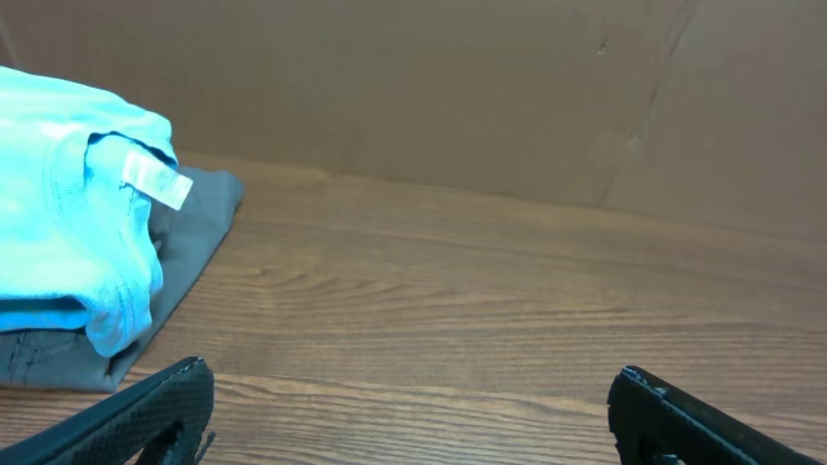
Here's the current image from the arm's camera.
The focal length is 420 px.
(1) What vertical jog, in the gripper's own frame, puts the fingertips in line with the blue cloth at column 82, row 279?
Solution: 2.0 inches down.
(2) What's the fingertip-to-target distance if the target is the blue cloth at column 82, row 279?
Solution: About 8.9 inches.
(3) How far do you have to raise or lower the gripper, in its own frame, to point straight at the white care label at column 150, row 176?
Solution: 0.9 inches down.
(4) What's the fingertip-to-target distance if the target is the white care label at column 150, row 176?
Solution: About 11.6 inches.
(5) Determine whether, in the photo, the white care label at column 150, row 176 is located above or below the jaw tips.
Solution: Above.
